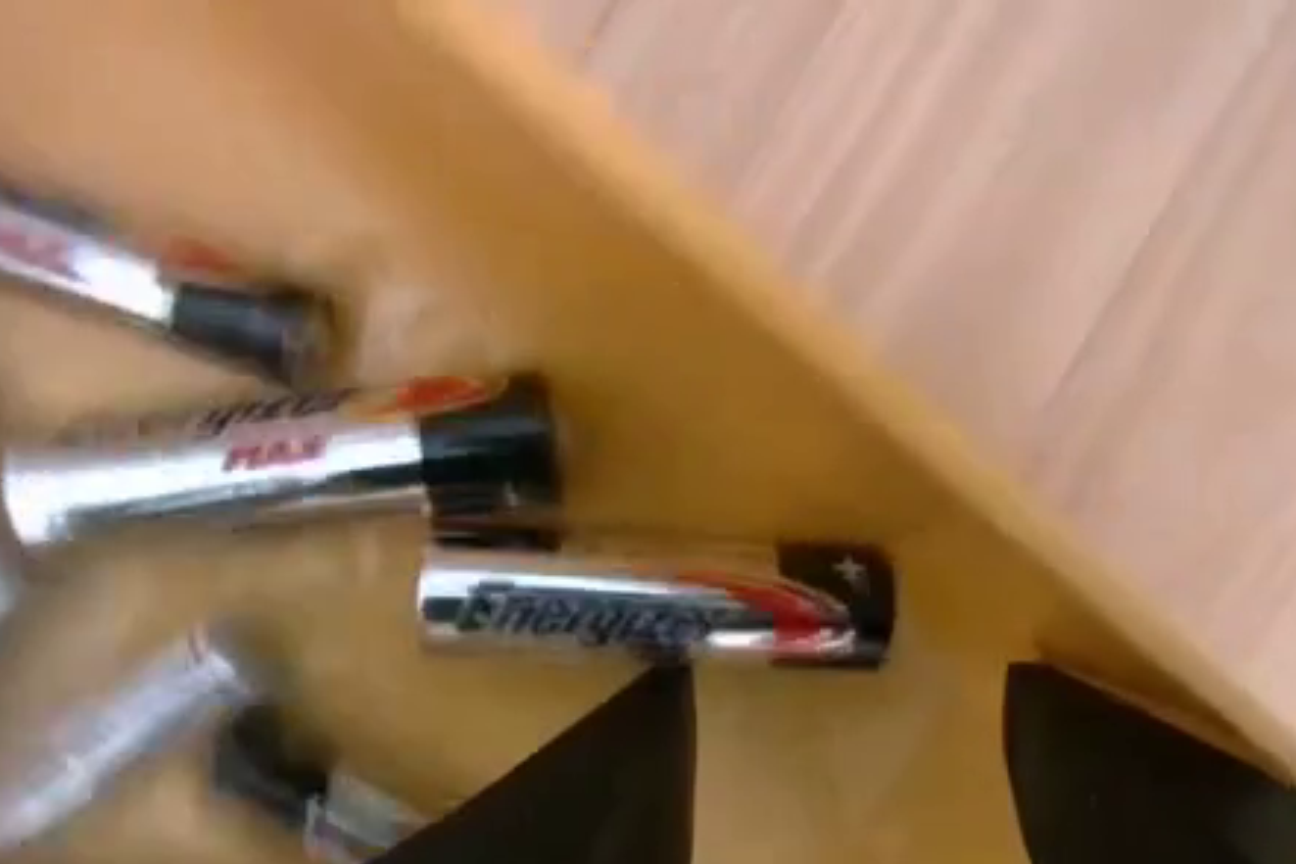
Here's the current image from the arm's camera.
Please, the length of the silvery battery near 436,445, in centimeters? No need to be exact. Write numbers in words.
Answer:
Five centimetres
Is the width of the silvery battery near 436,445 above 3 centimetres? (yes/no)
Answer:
No
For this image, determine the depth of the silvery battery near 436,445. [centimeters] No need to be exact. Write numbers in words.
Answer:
Ten centimetres
